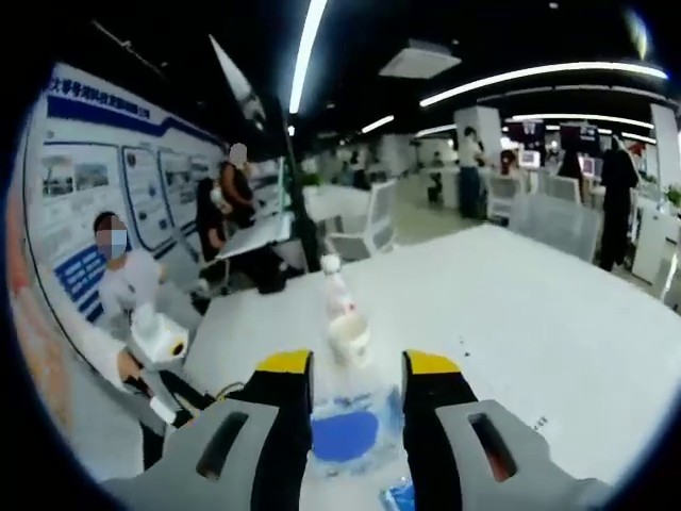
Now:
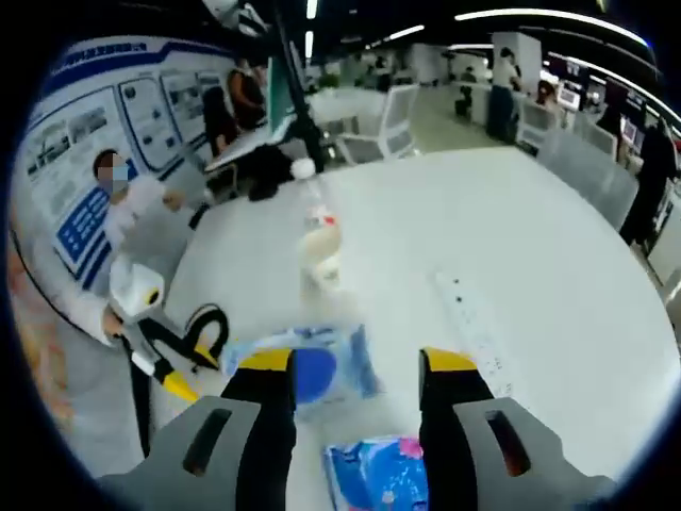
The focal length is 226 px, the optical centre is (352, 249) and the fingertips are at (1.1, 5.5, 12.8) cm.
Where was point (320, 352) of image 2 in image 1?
[362, 414]
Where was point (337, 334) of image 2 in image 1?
[375, 398]
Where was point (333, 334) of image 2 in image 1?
[371, 399]
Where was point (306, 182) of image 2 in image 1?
[331, 274]
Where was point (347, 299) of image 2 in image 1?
[375, 371]
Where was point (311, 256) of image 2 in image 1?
[344, 334]
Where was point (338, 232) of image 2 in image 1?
[362, 316]
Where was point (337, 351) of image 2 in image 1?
[378, 411]
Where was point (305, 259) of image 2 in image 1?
[338, 337]
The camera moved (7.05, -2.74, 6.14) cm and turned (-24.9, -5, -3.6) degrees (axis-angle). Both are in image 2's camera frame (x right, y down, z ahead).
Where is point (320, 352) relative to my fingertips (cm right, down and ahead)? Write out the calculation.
Same point in image 1: (362, 414)
Lens distortion: too large to triangulate
Depth by eye ≈ 26.5 cm
Right of the camera ≈ -4.1 cm
Down from the camera ≈ 13.2 cm
From the fingertips = (right, down, depth) − fingertips = (-4.1, 13.2, 26.5) − (1.1, 5.5, 12.8) = (-5.2, 7.7, 13.7) cm
Between the fingers? no
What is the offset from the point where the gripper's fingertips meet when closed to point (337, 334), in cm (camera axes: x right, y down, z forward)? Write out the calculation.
Same point in image 1: (375, 398)
Lens distortion: too large to triangulate
Depth by eye ≈ 28.4 cm
Right of the camera ≈ -2.0 cm
Down from the camera ≈ 11.3 cm
From the fingertips = (right, down, depth) − fingertips = (-2.0, 11.3, 28.4) − (1.1, 5.5, 12.8) = (-3.1, 5.8, 15.6) cm
Between the fingers? no
